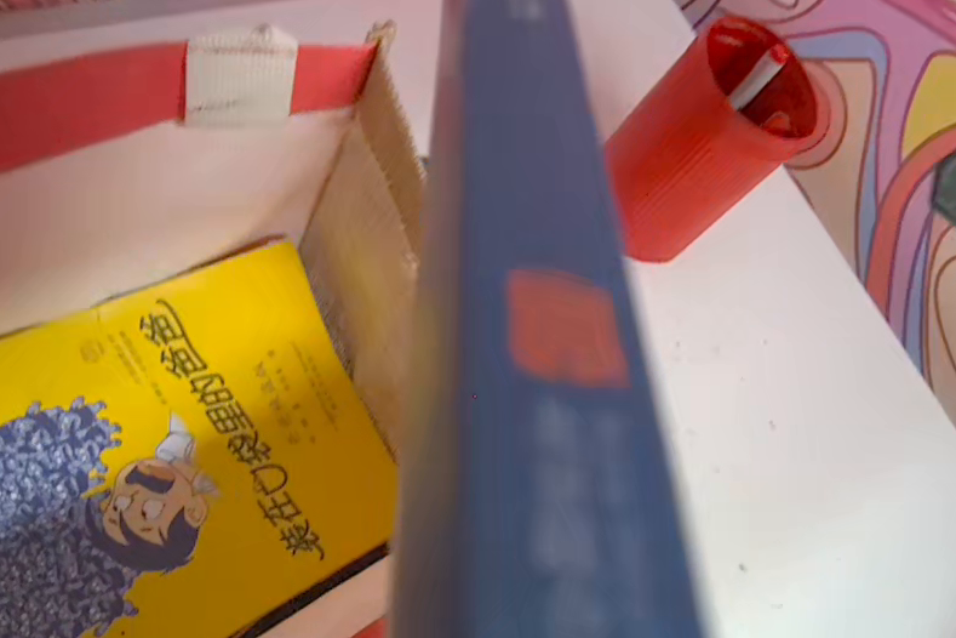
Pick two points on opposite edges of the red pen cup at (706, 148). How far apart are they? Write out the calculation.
True span ~ 9.8 cm
Opposite edges: (655, 86), (745, 194)
Span in the image = sqrt((745 - 655)**2 + (194 - 86)**2) = 141 px
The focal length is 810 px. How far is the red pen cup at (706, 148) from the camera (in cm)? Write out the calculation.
Depth = focal length * true span / span in the image = 810 * 9.8 / 141 = 56.3 cm
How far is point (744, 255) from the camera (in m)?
0.727
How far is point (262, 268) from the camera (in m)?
0.392
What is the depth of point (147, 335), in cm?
36.3
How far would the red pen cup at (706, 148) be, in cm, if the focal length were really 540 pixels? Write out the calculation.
Depth = focal length * true span / span in the image = 540 * 9.8 / 141 = 37.5 cm
